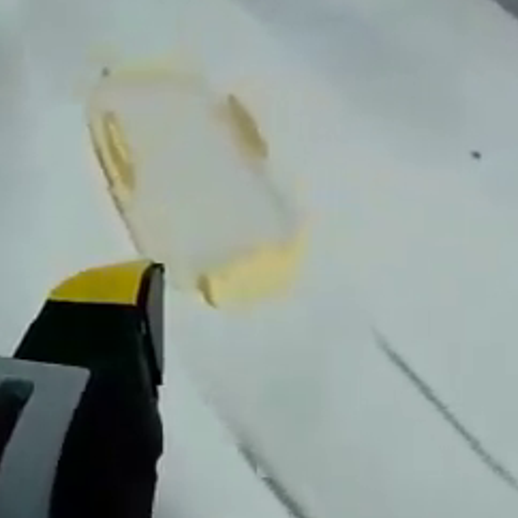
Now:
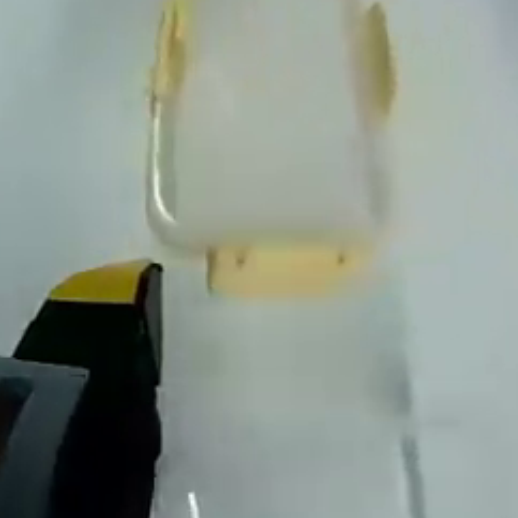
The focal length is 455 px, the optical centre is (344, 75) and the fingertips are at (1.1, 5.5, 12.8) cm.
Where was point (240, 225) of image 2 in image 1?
[203, 264]
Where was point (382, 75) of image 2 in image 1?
[253, 137]
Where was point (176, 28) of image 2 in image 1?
[114, 152]
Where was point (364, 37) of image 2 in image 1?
[233, 117]
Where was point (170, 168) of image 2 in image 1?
[142, 242]
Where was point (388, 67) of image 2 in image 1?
[255, 130]
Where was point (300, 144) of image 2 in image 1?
[221, 200]
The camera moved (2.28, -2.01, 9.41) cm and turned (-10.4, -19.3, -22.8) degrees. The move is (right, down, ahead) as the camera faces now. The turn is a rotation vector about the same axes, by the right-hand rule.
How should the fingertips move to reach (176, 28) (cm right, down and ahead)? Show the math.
Same point in image 1: (114, 152)
Lens distortion: too large to triangulate
Estimated depth ≈ 18.5 cm
Right of the camera ≈ -7.2 cm
Down from the camera ≈ -2.0 cm
From the fingertips = (right, down, depth) - fingertips = (-7.2, -2.0, 18.5) - (1.1, 5.5, 12.8) = (-8.3, -7.5, 5.7) cm
Between the fingers? no
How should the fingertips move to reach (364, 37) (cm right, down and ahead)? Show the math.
Same point in image 1: (233, 117)
Lens distortion: too large to triangulate
Estimated depth ≈ 23.0 cm
Right of the camera = (x - centre x) · depth / focal length = (364 - 344) · 23.0 / 455 = 1.0 cm
Down from the camera = (y - centre y) · depth / focal length = (37 - 75) · 23.0 / 455 = -1.9 cm
From the fingertips = (right, down, depth) - fingertips = (1.0, -1.9, 23.0) - (1.1, 5.5, 12.8) = (-0.1, -7.4, 10.2) cm
Between the fingers? no
